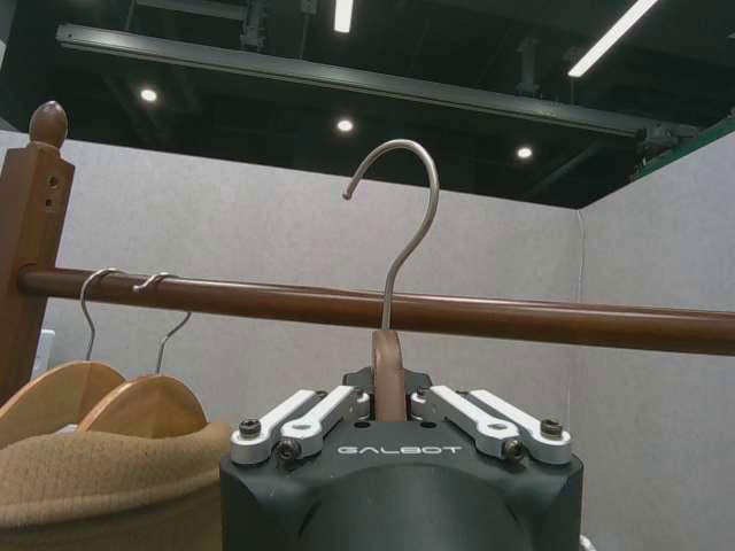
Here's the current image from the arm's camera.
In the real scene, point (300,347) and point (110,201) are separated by fifty centimetres, point to point.
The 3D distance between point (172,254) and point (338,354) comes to forty centimetres.
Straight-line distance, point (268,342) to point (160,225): thirty-three centimetres.
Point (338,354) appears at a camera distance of ninety-six centimetres.
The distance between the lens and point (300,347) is ninety-six centimetres.
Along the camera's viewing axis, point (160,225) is ninety-four centimetres out.
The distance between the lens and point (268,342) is ninety-five centimetres.
